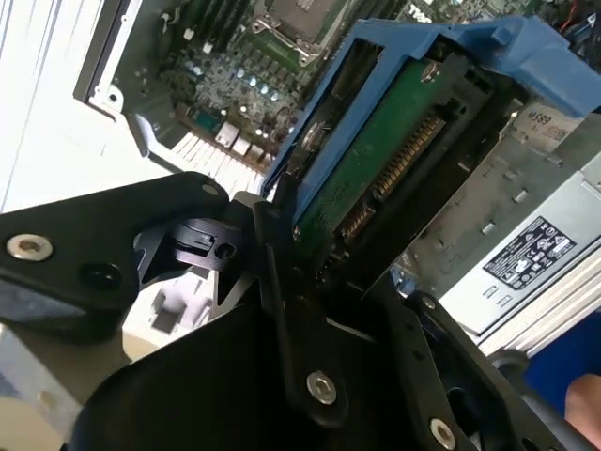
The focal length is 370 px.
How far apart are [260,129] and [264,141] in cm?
1.4

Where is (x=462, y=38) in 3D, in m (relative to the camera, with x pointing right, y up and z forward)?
(0.040, 0.045, 0.089)

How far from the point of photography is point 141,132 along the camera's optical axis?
28.3 centimetres

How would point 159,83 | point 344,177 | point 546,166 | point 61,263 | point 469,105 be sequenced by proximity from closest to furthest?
point 61,263, point 469,105, point 344,177, point 546,166, point 159,83

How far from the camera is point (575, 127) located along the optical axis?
0.314 metres

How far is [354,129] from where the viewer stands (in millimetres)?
121

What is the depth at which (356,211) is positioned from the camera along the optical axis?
10.7cm

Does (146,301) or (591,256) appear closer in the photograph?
(591,256)

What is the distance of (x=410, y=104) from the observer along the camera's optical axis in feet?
0.330

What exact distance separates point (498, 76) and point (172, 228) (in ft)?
0.293

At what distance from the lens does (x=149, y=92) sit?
0.332m

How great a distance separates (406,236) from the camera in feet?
0.341

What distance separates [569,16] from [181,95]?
392 mm

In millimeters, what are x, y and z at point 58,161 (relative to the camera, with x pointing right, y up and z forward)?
(-298, 78, 457)

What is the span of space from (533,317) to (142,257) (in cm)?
65.1

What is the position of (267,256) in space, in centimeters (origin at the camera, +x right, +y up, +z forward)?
(-0.8, -0.8, 9.6)

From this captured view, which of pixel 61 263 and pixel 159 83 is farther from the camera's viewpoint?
pixel 159 83

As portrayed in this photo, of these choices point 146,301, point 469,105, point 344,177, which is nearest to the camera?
point 469,105

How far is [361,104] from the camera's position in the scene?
0.124 metres

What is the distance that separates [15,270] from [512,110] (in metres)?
0.107

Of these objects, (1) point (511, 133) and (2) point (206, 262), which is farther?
(1) point (511, 133)

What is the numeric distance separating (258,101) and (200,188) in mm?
322

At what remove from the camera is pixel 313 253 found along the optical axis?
117mm
